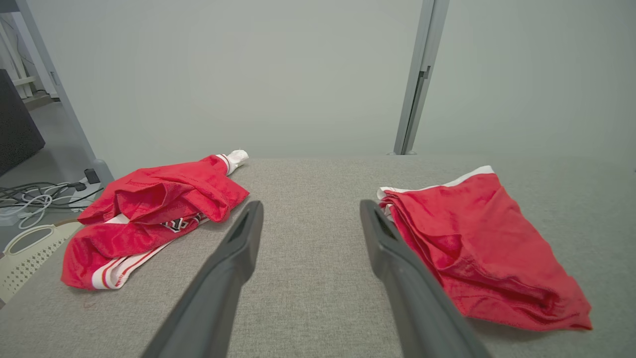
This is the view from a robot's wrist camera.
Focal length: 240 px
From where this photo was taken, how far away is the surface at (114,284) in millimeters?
240 mm.
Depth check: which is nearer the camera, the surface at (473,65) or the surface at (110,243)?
The surface at (110,243).
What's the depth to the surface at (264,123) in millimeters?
739 mm.
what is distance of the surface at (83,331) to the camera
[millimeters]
207 mm.
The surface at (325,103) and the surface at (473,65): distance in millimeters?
440 mm.
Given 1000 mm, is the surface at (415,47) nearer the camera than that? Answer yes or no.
Yes.
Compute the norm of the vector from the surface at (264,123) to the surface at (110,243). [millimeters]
548 mm.
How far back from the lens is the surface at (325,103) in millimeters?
717 mm.
